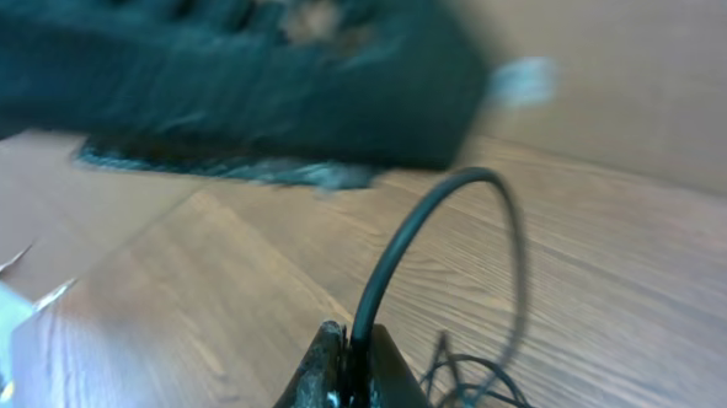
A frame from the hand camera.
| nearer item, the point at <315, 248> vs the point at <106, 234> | The point at <315, 248>. |
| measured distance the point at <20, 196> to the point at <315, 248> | 54 centimeters. |
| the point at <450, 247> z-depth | 54 centimeters. |
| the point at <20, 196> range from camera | 69 centimeters. |
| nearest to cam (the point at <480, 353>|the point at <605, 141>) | The point at <480, 353>. |
